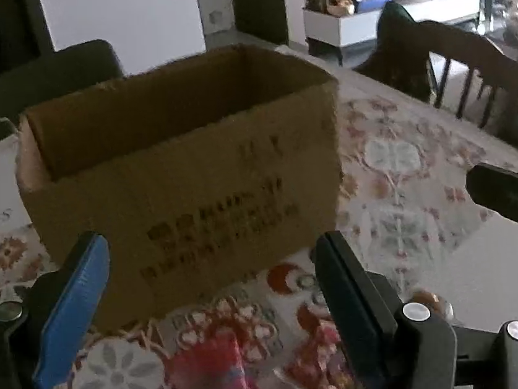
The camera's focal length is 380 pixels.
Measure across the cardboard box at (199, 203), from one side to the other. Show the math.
Actual size ≈ 20.5 cm
Opposite edges: (156, 70), (226, 286)
Apparent size = √((226 - 156)² + (286 - 70)²) = 227 px
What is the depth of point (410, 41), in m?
0.690
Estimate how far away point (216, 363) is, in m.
0.230
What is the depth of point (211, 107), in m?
0.390
